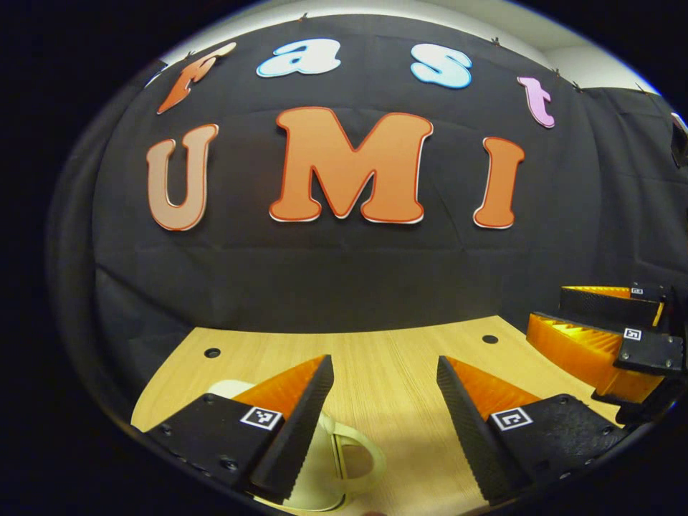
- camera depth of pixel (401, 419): 360 mm
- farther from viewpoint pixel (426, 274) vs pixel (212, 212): pixel (426, 274)
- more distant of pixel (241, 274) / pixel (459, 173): pixel (241, 274)
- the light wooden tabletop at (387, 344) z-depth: 630 mm
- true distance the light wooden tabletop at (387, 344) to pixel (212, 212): 639 mm
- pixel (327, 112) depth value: 434 mm
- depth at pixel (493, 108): 427 mm
